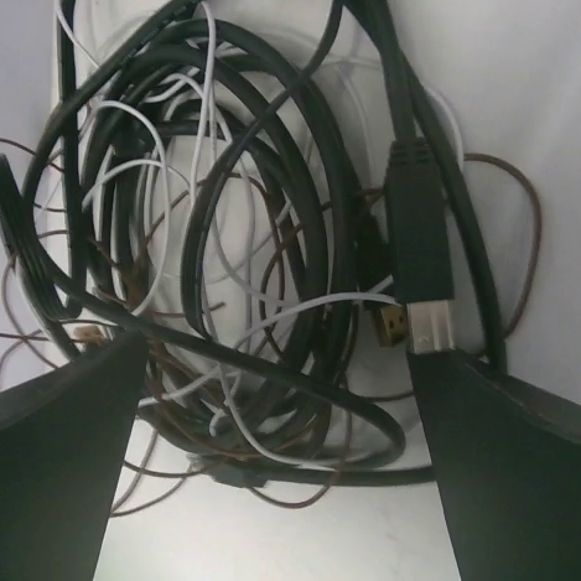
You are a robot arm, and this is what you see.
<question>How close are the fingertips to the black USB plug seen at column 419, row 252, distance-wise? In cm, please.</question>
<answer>5.1</answer>
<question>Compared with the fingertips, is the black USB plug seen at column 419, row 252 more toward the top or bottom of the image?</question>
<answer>top</answer>
